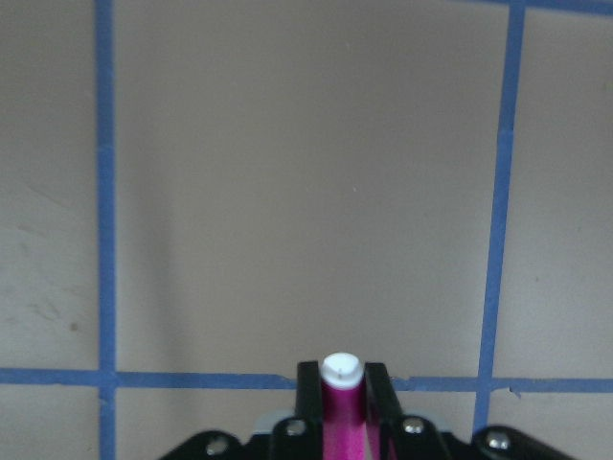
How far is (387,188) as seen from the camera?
272 millimetres

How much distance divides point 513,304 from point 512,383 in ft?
0.181

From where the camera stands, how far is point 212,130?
0.257 m

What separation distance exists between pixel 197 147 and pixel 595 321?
0.281 m

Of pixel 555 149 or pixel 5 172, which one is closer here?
pixel 5 172

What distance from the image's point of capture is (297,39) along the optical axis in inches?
10.05

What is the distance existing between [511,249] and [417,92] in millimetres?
117

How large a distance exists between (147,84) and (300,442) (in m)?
0.213

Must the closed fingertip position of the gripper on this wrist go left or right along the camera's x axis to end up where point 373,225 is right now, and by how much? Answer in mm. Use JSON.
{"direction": "right", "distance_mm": 28}

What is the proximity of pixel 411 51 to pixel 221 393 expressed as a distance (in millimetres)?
237

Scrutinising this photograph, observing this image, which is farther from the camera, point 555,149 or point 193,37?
point 555,149

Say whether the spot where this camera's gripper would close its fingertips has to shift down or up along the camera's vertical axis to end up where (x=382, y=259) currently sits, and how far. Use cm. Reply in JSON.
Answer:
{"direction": "up", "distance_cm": 3.9}

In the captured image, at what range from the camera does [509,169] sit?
0.278 m

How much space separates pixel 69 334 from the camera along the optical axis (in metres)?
0.263

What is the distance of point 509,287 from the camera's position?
29.0cm

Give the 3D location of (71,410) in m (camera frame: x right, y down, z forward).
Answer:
(-0.144, 0.109, 0.269)

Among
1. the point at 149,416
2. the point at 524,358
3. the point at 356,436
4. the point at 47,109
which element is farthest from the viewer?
the point at 524,358

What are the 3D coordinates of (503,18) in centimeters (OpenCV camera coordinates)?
(11.7, -12.6, 26.6)

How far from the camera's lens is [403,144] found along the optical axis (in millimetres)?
269

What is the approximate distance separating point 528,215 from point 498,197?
0.078 feet

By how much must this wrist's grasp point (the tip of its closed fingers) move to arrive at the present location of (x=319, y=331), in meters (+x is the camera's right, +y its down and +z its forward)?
(-0.005, 0.006, 0.120)

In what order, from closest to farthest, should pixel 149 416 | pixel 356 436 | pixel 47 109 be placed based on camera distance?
pixel 356 436
pixel 47 109
pixel 149 416

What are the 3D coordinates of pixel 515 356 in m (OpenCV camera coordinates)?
(0.138, 0.084, 0.296)

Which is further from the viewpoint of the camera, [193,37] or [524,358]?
[524,358]

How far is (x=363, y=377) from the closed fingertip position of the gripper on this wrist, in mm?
17

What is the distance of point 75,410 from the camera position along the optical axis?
0.269m

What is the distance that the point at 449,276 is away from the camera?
0.284 m
